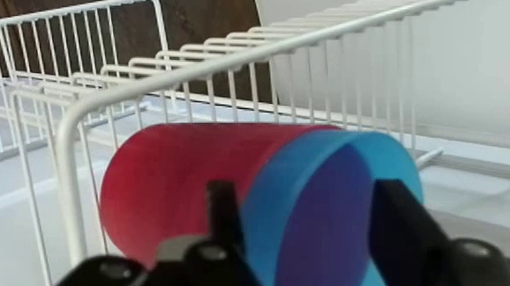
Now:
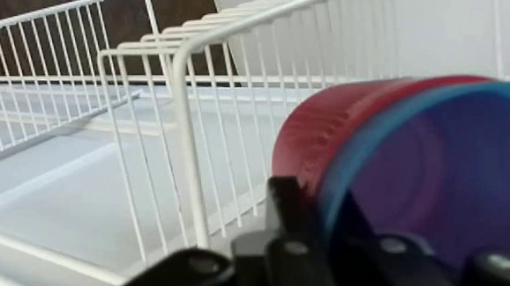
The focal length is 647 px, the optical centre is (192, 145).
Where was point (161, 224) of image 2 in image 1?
hidden
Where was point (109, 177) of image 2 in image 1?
[82, 203]
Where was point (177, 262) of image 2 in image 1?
on the gripper
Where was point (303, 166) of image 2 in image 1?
moved
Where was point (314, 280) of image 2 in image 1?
on the gripper
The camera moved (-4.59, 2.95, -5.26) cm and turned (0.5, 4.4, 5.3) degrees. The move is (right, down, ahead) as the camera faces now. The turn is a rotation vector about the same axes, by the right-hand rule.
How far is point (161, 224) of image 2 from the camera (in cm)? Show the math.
In image 1: hidden, so can't triangulate
Estimated depth ~ 41.3 cm
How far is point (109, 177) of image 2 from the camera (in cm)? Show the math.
In image 1: (82, 203)
Lens distortion: small
Without the rotation = (82, 203) rotated by (-0.5, -4.4, -5.3) degrees = (36, 222)
Shift in x = 36 - 109 = -73 px
Pixels from centre = 36 - 192 = -156 px
Depth = (focal length * move right - pixels from centre * move ahead) / shift = (647 * (-4.59) - (-156) * (-5.26)) / (-73) = (-2969.73 - 820.56) / (-73) = -3790.29 / (-73) = 51.9 cm
